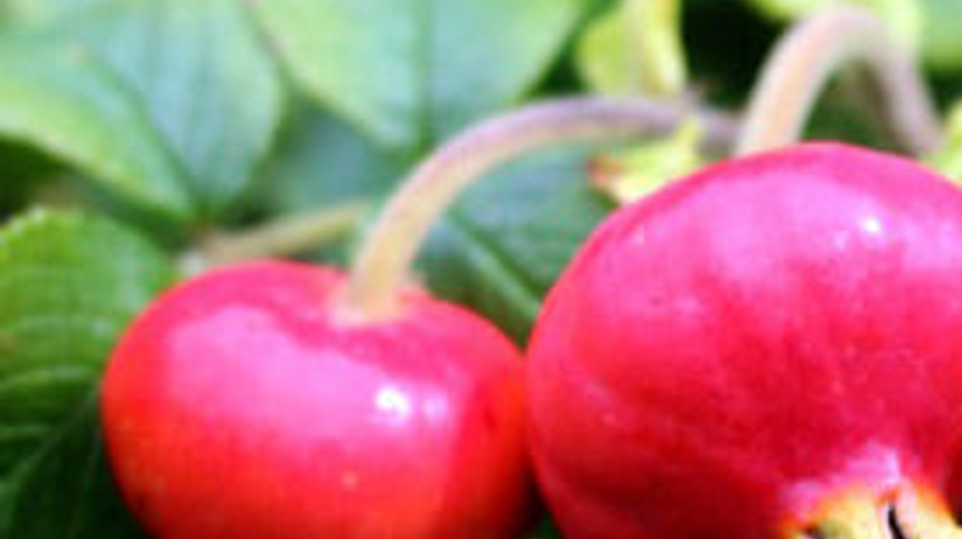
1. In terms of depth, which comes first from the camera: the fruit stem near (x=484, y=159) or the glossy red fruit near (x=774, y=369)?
The glossy red fruit.
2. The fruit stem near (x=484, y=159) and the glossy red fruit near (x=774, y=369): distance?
3.3 centimeters.
